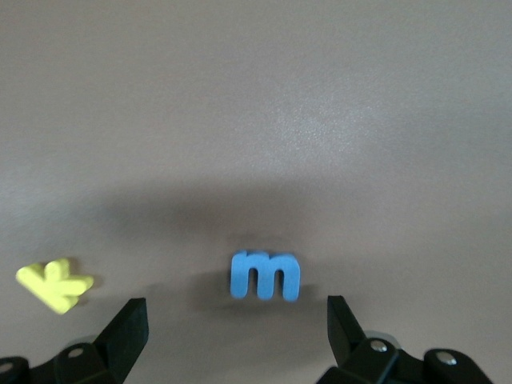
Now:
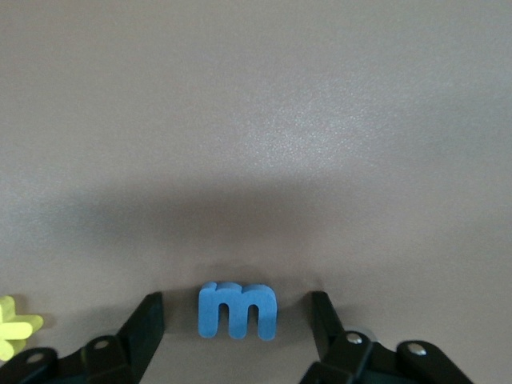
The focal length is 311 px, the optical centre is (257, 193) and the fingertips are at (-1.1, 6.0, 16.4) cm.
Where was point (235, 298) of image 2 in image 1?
[263, 264]
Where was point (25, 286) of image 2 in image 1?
[78, 250]
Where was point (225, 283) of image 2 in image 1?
[254, 251]
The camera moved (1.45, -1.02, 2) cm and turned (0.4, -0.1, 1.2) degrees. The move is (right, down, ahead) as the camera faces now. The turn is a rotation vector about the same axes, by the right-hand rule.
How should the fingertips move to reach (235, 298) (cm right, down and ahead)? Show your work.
In image 1: (263, 264)
Lens distortion: small
With the camera's turn undone = (263, 264) rotated by (-0.4, 0.1, -1.2) degrees = (265, 266)
Disparity in y = 266 - 298 = -32 px
Pixels from centre = 266 - 193 = 73 px
Depth = (focal length * move down - pixels from centre * move ahead) / disparity = (311 * (-1.02) - 73 * 2) / (-32) = (-317.22 - 146) / (-32) = -463.22 / (-32) = 14.5 cm
Right of the camera = (x - centre x) * depth / focal length = (235 - 257) * 14.5 / 311 = -1.0 cm
Down from the camera = (y - centre y) * depth / focal length = (298 - 193) * 14.5 / 311 = 4.9 cm
From the fingertips = (right, down, depth) - fingertips = (-1.0, 4.9, 14.5) - (-1.1, 6.0, 16.4) = (0.1, -1.1, -1.9) cm
If I closed now, would that point be between the fingertips? maybe
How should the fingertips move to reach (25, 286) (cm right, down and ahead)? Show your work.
In image 1: (78, 250)
Lens distortion: small
With the camera's turn undone = (78, 250) rotated by (-0.4, 0.1, -1.2) degrees = (80, 256)
Disparity in x = 80 - 25 = 55 px
Pixels from centre = 80 - 257 = -177 px
Depth = (focal length * move right - pixels from centre * move ahead) / disparity = (311 * 1.45 - (-177) * 2) / 55 = (450.95 - (-354)) / 55 = 804.95 / 55 = 14.6 cm
Right of the camera: about -11.1 cm
Down from the camera: about 4.4 cm
From the fingertips = (right, down, depth) - fingertips = (-11.1, 4.4, 14.6) - (-1.1, 6.0, 16.4) = (-10.0, -1.6, -1.8) cm
If I closed now, would that point be between the fingertips? no
